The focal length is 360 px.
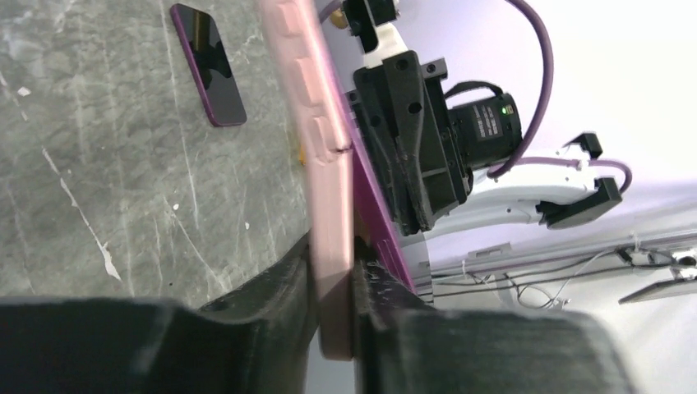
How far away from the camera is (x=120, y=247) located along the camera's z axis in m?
0.285

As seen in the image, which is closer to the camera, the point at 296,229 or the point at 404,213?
the point at 404,213

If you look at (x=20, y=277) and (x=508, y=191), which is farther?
(x=508, y=191)

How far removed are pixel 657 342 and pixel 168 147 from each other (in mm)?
1321

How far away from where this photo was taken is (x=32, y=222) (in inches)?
9.21

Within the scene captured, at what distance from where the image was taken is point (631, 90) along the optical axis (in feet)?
2.323

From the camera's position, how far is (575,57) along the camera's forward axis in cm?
70.5

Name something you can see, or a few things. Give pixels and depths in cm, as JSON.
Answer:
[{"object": "pink case", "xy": [325, 164], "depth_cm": 9.2}]

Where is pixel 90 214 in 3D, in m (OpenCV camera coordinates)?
(-0.197, 0.012, 0.269)

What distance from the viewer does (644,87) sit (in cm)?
70.3

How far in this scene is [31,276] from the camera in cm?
22.6

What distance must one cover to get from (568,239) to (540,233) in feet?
0.202

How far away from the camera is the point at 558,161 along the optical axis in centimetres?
40.8

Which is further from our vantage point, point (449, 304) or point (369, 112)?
point (449, 304)

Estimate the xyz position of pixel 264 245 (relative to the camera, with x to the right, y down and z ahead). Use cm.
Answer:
(-10.8, 6.0, 46.1)

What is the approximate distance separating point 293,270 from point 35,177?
0.810 ft

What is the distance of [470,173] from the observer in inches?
12.98

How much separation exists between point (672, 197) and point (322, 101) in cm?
99.6
